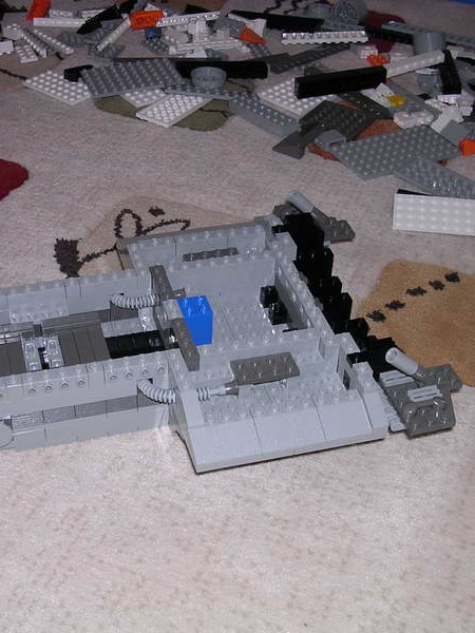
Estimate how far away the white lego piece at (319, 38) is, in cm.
86.4
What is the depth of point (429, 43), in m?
0.868
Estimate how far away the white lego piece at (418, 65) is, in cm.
85.3
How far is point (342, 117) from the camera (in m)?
0.759
